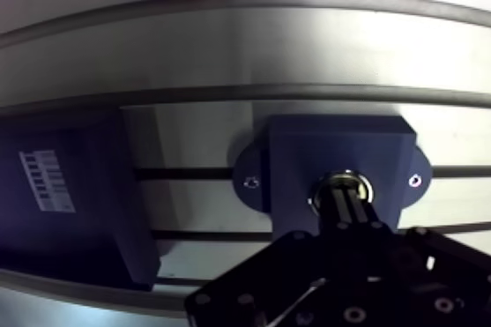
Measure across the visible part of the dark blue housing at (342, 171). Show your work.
Physical size: about 11.6 cm
Endpoints: (232, 180), (429, 164)
Apparent size = sqrt((429 - 232)^2 + (180 - 164)^2) = 198 px
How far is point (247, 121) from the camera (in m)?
0.185
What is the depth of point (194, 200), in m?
0.211
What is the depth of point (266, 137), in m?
0.185
